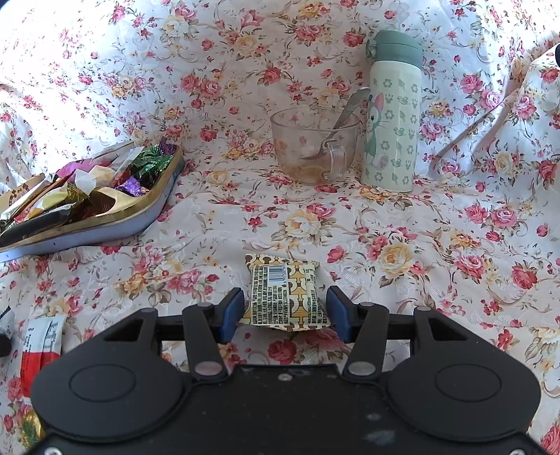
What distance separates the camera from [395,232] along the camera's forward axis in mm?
210

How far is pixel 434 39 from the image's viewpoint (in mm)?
211

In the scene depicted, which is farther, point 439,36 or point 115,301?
point 439,36

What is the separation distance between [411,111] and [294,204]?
16.8 cm

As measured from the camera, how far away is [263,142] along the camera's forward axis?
0.374 m

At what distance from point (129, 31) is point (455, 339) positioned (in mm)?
400

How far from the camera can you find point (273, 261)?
6.09 inches

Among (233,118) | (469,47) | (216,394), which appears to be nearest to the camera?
(216,394)

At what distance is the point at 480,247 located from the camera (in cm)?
19.1

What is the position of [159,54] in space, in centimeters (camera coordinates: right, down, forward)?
(-16.1, -22.1, 24.5)

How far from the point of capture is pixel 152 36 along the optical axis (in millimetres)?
220

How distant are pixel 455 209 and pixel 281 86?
0.851 ft

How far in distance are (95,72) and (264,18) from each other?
25.2 cm

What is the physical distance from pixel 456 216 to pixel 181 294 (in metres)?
0.260

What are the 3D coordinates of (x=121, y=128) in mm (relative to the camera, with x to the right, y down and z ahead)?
(-280, -169, 351)

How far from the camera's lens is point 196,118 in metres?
0.342

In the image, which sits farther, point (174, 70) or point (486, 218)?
point (174, 70)

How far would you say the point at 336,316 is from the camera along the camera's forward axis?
10.2cm

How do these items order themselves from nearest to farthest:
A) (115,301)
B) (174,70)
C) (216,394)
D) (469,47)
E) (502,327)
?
(216,394) → (502,327) → (115,301) → (469,47) → (174,70)

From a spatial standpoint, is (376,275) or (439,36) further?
(439,36)

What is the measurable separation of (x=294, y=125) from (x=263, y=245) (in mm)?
190

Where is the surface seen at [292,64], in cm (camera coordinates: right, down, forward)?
(0.7, -20.8, 28.3)

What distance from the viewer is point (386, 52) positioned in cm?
22.6
